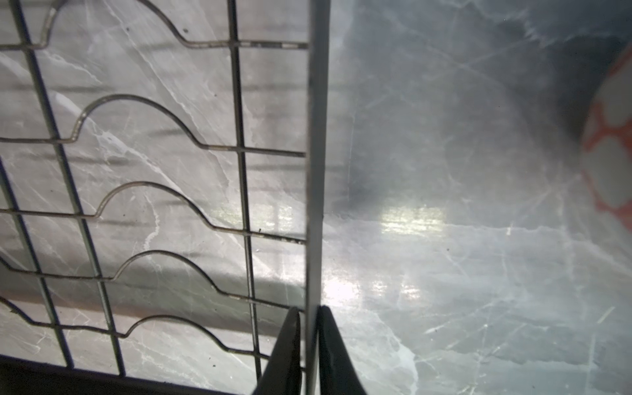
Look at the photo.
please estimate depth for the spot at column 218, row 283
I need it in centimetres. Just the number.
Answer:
14.3
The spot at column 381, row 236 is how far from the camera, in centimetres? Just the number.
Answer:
12.1
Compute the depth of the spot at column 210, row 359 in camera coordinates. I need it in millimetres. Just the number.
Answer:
163
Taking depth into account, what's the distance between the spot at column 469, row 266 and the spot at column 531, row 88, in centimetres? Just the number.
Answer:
8.3
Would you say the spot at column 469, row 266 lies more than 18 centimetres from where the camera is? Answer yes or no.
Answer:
No
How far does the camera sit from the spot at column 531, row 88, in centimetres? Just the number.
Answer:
9.4
